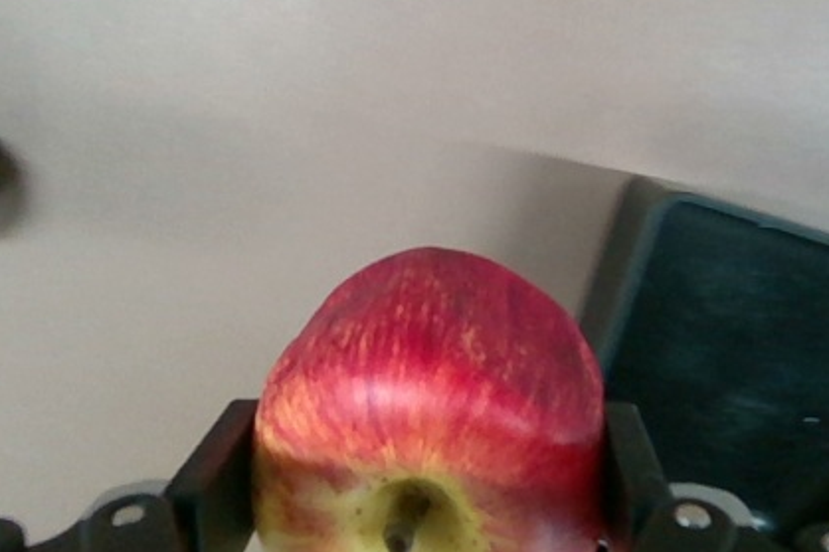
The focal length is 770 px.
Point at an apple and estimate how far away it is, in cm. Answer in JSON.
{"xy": [428, 440], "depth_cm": 12.6}
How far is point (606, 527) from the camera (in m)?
0.141
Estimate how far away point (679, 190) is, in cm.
42.6
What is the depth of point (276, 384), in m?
0.138
